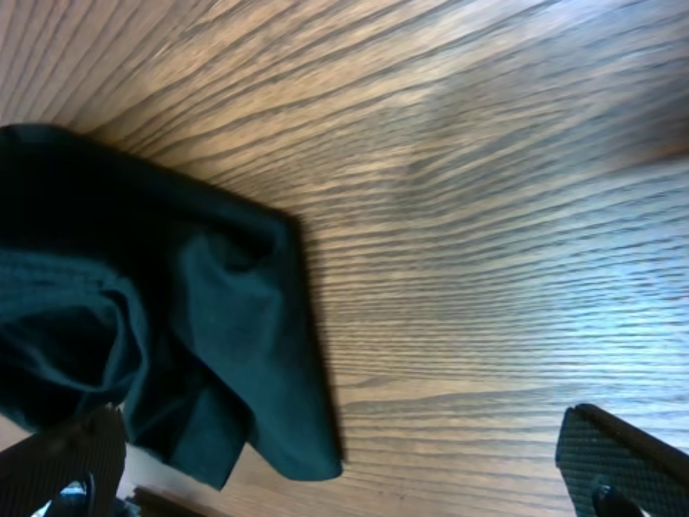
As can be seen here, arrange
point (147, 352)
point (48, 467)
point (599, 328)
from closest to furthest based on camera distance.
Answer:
point (48, 467) → point (599, 328) → point (147, 352)

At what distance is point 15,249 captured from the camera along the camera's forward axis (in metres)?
0.172

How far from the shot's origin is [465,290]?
165 mm

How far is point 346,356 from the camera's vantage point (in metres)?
0.221

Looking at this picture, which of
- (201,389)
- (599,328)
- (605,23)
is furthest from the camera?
(201,389)

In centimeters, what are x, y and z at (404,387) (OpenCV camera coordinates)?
(2.7, 5.8, 21.0)

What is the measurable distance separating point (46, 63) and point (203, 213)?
119 mm

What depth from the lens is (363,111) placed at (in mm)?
150

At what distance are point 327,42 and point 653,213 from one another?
0.344 ft

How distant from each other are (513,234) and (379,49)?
69 millimetres

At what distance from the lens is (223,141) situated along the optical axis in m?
0.191

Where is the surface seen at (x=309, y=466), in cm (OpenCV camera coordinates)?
(-2.0, 11.7, 26.3)

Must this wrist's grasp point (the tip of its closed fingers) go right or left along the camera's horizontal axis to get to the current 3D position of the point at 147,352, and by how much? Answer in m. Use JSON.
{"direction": "left", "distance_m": 0.085}

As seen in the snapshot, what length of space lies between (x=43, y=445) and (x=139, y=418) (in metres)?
0.157

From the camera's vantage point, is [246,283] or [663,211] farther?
[246,283]

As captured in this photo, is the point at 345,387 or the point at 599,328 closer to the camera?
the point at 599,328

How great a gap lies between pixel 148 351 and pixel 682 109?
202mm

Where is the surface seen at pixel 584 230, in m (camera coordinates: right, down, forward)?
(0.068, -0.008, 0.132)

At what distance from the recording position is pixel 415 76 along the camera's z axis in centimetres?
13.5

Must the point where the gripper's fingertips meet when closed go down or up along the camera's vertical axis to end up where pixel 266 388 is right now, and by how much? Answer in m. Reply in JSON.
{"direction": "down", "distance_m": 0.027}

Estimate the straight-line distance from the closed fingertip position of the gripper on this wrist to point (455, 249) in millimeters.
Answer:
83

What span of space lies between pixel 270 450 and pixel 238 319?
101 mm

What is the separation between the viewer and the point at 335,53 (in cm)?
14.5

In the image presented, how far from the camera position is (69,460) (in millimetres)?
76

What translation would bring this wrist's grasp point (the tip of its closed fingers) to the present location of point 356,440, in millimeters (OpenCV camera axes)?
(7, 65, 159)

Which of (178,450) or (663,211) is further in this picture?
(178,450)

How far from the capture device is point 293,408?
0.227 meters
